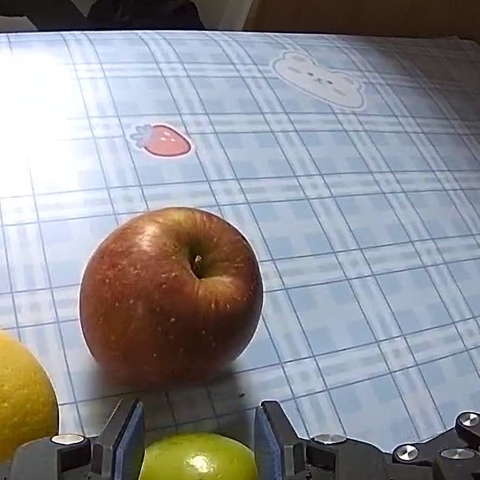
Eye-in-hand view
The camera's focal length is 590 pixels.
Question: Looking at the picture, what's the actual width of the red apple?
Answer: 62 millimeters

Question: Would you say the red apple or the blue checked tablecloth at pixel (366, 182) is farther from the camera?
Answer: the blue checked tablecloth

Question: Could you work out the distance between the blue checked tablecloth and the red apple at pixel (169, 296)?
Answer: 182 millimeters

